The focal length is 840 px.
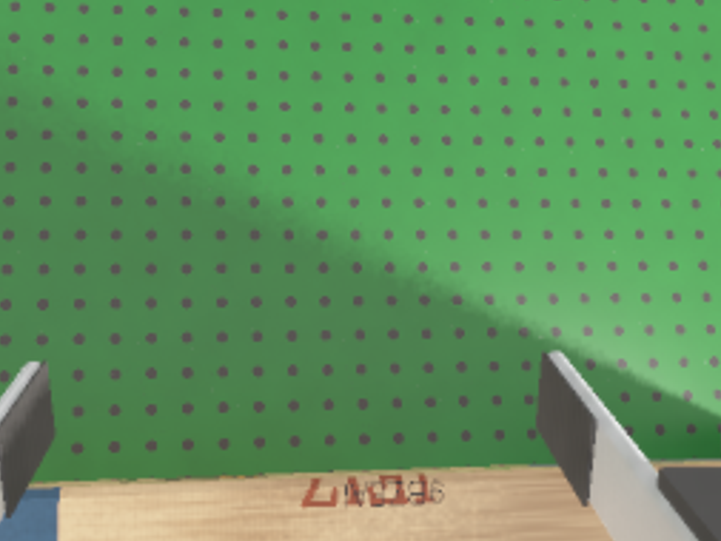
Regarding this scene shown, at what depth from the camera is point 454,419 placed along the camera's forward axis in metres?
1.005

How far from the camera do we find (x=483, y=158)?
1080mm

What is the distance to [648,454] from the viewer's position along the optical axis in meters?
1.045

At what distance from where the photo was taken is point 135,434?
927mm

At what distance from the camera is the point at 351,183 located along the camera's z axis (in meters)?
1.038
